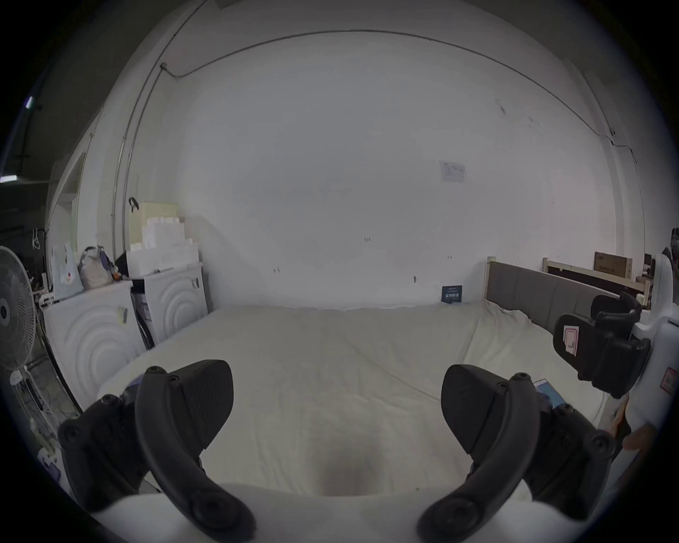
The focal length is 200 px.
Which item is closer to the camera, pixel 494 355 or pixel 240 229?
pixel 494 355

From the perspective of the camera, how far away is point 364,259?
1.358m

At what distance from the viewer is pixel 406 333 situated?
0.920m

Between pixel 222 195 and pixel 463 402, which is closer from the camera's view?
pixel 463 402

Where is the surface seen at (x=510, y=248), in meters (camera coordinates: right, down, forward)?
(1.422, -0.200, 1.278)

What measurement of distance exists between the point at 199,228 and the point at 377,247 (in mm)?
1438

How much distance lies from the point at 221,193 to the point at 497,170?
226.4 cm

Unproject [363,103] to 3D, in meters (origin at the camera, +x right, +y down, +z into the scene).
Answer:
(0.180, -1.288, 1.172)

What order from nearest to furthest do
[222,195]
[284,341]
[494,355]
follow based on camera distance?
[494,355]
[284,341]
[222,195]

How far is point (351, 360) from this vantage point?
2.377ft

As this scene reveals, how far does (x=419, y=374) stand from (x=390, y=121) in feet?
5.221

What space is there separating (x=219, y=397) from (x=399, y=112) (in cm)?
175.9

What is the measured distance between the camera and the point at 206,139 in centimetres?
125.8

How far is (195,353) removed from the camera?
0.694 metres

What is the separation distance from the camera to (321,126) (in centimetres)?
122.3

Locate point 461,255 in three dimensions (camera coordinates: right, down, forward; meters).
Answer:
(0.907, -0.128, 1.319)

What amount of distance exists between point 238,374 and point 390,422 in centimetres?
53.6

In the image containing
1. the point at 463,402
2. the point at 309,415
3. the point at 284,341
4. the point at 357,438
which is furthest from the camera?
the point at 284,341

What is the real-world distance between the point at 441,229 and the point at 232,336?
58.10 inches

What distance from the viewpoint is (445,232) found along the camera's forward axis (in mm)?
1303

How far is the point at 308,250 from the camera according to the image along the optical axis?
1370mm

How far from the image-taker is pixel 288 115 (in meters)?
1.213

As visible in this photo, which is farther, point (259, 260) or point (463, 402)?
point (259, 260)
